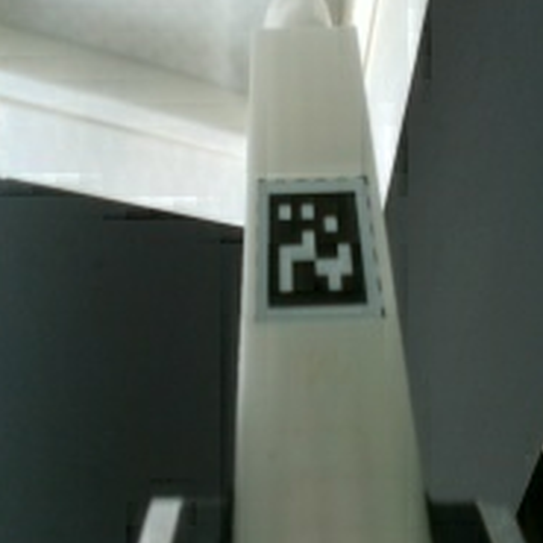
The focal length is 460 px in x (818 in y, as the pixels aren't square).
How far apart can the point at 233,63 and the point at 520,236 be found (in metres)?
0.18

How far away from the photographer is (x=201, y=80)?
0.743 ft

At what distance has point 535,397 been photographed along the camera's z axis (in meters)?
0.32

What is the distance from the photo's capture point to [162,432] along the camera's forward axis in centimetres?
31.2

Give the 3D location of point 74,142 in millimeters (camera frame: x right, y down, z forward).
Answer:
(-85, -32, 208)

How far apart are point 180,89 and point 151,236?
0.06 metres

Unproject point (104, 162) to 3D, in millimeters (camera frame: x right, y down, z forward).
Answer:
(-74, -27, 211)

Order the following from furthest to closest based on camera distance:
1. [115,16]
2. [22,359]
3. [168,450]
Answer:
[168,450]
[22,359]
[115,16]

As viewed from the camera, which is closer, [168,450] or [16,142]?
[16,142]

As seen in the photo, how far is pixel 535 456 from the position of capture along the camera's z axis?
0.34 meters

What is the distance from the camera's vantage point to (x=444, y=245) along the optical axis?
269 millimetres

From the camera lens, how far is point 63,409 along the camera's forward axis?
11.84 inches

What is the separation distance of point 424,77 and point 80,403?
0.762ft

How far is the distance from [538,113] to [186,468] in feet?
0.82

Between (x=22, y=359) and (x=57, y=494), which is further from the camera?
(x=57, y=494)

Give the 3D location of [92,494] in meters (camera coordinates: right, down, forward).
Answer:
(-0.124, 0.087, 0.329)

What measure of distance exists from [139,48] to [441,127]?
15.5 centimetres

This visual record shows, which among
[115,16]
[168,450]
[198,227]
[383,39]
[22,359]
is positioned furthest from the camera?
[168,450]

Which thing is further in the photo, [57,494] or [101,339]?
[57,494]

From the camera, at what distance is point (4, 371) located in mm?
288

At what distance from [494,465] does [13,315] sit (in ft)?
1.07

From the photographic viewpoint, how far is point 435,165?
0.826 ft

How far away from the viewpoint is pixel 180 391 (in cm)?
30.0
